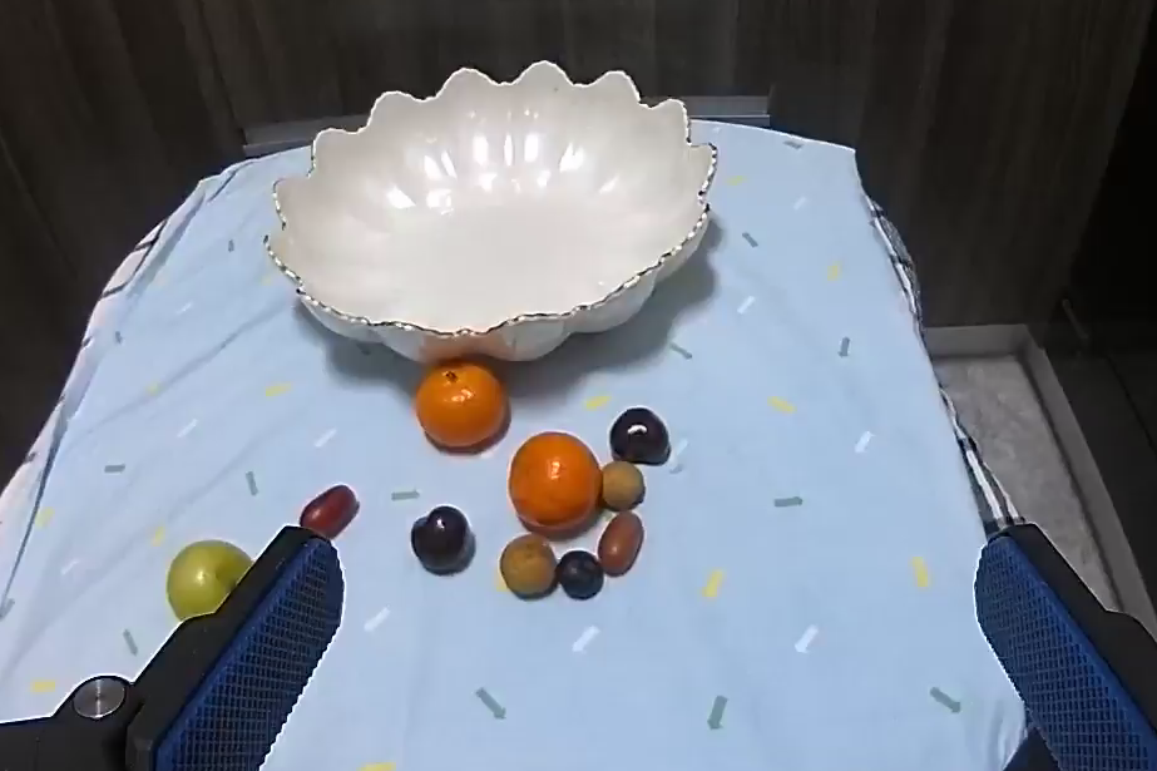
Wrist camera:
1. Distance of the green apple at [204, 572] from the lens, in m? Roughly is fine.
0.29 m or so.
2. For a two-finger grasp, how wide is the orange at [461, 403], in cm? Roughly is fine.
Just about 5 cm.
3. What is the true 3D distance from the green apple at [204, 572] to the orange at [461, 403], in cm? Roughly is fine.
About 16 cm apart.
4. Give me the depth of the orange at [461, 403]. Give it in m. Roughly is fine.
Approximately 0.38 m.
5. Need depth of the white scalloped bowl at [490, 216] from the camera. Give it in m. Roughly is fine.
Estimated at 0.55 m.
